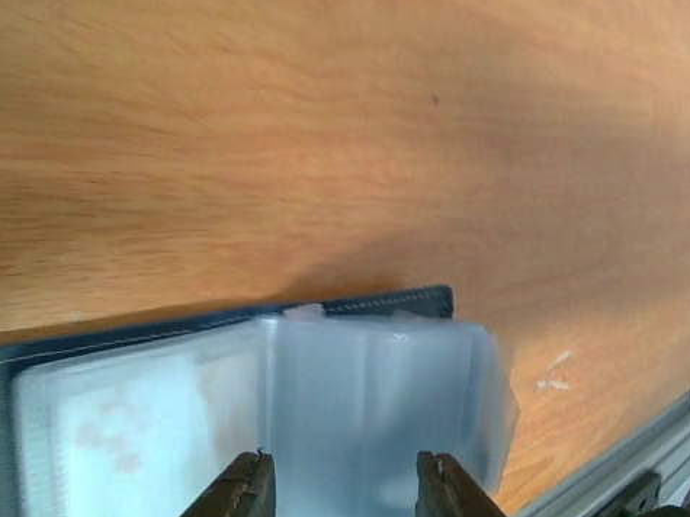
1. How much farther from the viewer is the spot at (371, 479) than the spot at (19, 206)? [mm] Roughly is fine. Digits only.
38
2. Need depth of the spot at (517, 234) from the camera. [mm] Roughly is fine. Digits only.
266
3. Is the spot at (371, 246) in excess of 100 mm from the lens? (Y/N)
Y.
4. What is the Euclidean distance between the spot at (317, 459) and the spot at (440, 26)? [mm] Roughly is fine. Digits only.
154
